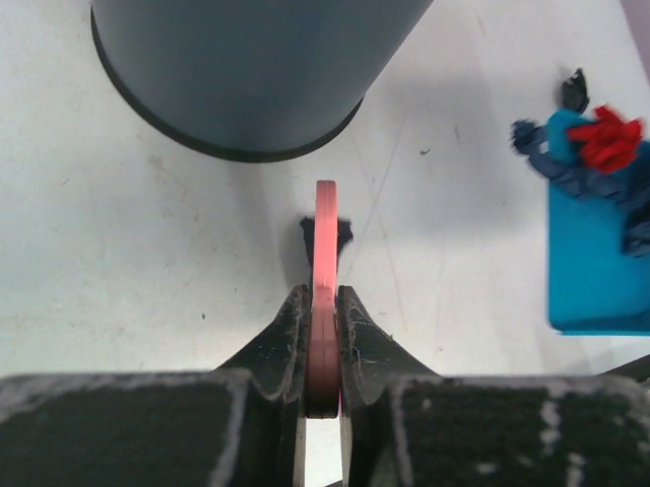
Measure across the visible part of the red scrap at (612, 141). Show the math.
Physical size: about 3.0 cm
Endpoints: (595, 120), (629, 163)
Apparent size = sqrt((629 - 595)^2 + (163 - 120)^2) = 55 px
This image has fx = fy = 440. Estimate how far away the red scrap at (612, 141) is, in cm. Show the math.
Distance from the camera = focal length * physical size / apparent size = 440 * 3.0 / 55 = 24.0 cm
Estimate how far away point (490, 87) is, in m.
0.46
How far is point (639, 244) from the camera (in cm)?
26.6
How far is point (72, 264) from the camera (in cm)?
30.0
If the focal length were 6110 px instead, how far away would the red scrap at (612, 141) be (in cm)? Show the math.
Distance from the camera = focal length * physical size / apparent size = 6110 * 3.0 / 55 = 333.3 cm
